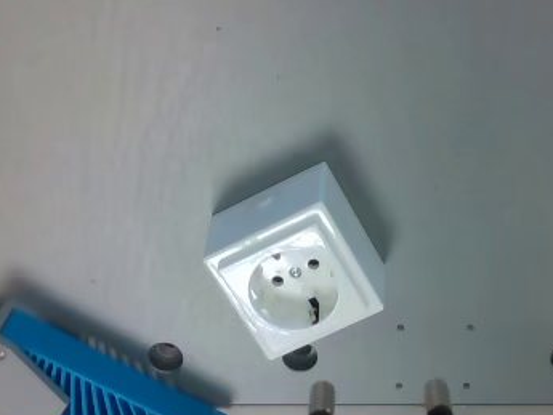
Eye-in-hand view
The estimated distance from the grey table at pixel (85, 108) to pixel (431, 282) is seven inches.
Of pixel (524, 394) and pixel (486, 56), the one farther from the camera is pixel (524, 394).
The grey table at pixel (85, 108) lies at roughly eighteen inches from the camera.
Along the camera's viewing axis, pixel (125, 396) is nineteen inches out.
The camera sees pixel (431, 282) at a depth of nineteen inches.
